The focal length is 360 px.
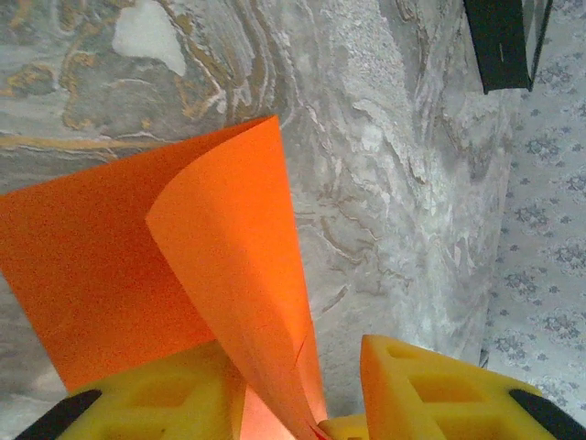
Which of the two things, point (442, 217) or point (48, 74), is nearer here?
point (48, 74)

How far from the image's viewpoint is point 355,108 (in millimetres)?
186

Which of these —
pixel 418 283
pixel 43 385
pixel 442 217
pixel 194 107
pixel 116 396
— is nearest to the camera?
pixel 116 396

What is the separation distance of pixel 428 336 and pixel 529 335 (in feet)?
1.263

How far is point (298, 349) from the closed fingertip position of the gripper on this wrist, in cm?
7.5

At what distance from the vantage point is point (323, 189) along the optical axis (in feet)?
0.572

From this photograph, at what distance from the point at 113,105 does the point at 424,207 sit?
0.795ft

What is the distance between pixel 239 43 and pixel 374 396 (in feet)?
0.378

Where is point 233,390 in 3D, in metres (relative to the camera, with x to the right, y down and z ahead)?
(-0.014, 0.037, 0.079)

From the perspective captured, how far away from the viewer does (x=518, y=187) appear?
606mm

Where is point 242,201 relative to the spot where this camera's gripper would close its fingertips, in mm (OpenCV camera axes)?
(-19, -41, 25)

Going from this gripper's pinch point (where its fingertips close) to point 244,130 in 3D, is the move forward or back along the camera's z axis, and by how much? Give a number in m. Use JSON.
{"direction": "forward", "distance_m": 0.032}

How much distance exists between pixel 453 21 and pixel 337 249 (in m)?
0.218

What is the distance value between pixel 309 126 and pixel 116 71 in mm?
84

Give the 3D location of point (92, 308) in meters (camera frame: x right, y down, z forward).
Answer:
(-0.053, 0.023, 0.093)

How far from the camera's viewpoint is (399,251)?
0.258 m

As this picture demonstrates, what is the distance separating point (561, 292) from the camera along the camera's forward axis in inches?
22.59

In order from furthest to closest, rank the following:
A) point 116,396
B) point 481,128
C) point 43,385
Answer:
1. point 481,128
2. point 43,385
3. point 116,396

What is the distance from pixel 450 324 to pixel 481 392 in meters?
0.375

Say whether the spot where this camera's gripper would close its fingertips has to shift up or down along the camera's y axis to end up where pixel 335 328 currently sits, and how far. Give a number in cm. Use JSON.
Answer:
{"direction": "down", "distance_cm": 2.6}

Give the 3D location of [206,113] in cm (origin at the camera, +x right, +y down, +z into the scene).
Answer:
(-3.0, -3.5, 11.7)

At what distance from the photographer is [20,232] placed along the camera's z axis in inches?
3.15

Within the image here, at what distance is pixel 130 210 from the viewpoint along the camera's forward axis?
0.096 m

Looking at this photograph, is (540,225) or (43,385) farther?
(540,225)

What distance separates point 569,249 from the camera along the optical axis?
0.565 metres

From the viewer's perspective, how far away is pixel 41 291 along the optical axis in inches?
3.34

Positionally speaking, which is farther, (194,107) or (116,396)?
(194,107)
